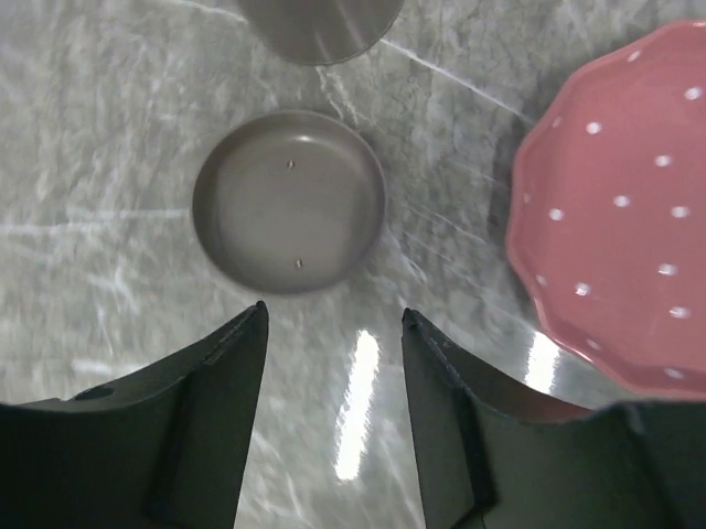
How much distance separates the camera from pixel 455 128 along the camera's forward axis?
0.849ft

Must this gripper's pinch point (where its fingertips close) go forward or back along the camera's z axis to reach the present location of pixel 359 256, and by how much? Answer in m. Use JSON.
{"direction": "forward", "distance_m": 0.121}

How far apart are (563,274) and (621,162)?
0.069 m

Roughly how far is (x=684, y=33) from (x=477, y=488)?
265mm

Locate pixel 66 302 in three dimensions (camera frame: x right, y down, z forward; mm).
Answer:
(-203, 25, 304)

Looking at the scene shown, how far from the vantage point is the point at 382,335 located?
271 millimetres

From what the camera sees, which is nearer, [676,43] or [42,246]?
[676,43]

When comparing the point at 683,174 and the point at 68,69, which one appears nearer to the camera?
the point at 683,174

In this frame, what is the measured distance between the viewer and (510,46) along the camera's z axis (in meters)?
0.252

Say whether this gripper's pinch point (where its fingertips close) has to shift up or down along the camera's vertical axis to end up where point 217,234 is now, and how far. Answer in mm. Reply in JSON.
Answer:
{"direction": "up", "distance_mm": 37}

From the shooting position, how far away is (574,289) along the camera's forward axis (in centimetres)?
24.3

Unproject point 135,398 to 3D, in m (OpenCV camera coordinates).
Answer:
(-0.037, 0.022, 0.073)

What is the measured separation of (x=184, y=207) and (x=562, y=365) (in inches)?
10.16

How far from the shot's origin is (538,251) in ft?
0.800

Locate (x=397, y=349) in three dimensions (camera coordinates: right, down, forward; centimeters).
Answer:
(2.9, 5.1, 26.9)

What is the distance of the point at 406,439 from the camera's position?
0.271m

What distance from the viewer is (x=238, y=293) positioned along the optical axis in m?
0.285

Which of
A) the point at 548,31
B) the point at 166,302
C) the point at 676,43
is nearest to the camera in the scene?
the point at 676,43

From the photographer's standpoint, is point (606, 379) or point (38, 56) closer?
point (606, 379)

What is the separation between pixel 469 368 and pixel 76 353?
0.309 m

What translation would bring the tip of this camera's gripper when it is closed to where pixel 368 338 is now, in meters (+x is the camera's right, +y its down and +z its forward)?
(0.017, 0.027, 0.123)

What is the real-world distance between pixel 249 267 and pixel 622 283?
218 millimetres

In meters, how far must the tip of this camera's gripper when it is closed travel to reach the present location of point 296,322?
0.134

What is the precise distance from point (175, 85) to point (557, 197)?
25.1 centimetres

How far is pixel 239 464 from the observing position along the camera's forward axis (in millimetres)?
119

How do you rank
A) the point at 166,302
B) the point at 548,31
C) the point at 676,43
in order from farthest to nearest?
the point at 166,302
the point at 548,31
the point at 676,43

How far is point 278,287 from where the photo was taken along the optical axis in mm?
275
